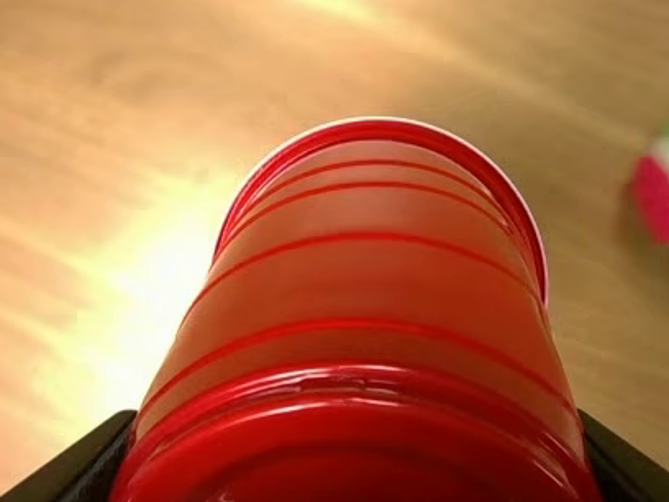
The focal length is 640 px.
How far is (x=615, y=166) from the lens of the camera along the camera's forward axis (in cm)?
29.7

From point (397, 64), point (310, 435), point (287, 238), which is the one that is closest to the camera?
point (310, 435)

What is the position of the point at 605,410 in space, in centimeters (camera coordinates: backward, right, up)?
(-30.8, 13.1, -7.7)

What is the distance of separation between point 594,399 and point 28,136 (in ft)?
0.980

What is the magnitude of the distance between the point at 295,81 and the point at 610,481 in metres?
0.257

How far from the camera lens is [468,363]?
67 mm

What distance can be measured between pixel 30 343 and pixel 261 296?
27.7 cm

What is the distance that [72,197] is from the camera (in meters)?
0.307

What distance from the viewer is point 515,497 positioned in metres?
0.064

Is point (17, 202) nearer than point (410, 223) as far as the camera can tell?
No

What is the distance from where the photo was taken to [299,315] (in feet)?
0.235

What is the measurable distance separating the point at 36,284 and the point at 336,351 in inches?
11.24

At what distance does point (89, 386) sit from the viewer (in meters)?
0.315

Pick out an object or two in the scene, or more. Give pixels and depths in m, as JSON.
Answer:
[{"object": "red cup", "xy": [373, 319], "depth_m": 0.070}]

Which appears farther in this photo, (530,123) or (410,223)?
(530,123)

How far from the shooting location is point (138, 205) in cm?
30.6

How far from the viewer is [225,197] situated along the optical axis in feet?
1.001

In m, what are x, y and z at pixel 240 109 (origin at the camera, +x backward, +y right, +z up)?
(-0.301, -0.044, 0.067)
